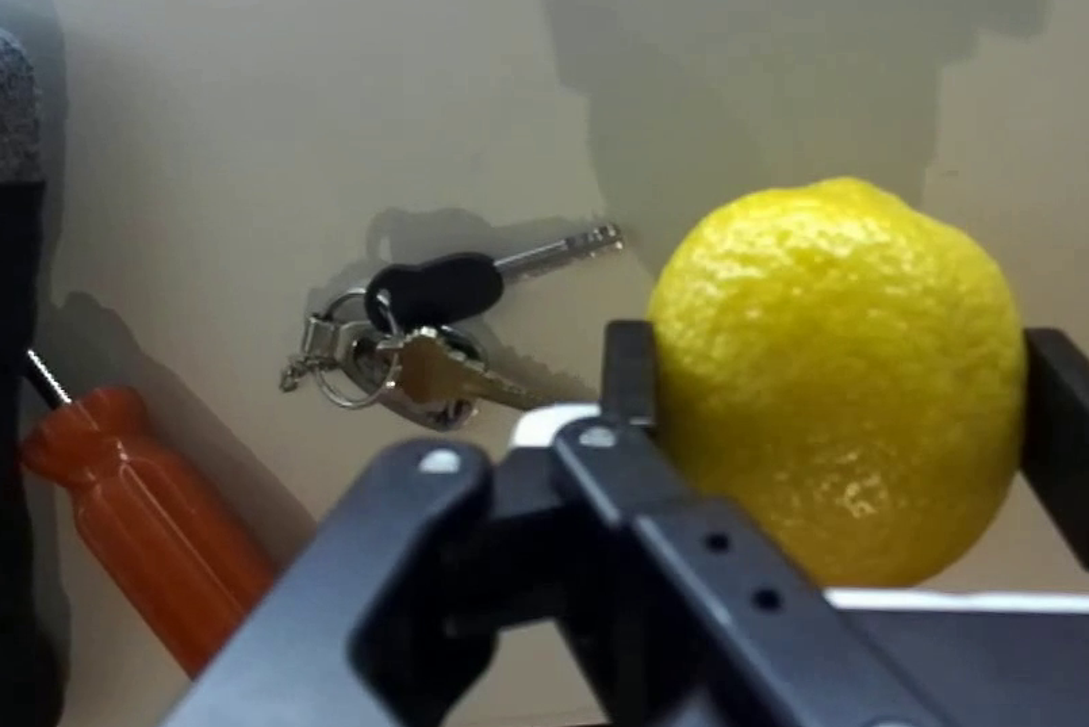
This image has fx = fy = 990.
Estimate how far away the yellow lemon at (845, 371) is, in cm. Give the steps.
True size ≈ 6.4 cm
Opposite edges: (684, 242), (1004, 499)
Size in the image = sqrt((1004 - 684)^2 + (499 - 242)^2) = 410 px
Distance from the camera = focal length * true size / size in the image = 990 * 6.4 / 410 = 15.5 cm
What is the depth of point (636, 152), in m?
0.222
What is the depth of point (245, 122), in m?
0.240
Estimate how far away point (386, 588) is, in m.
0.092
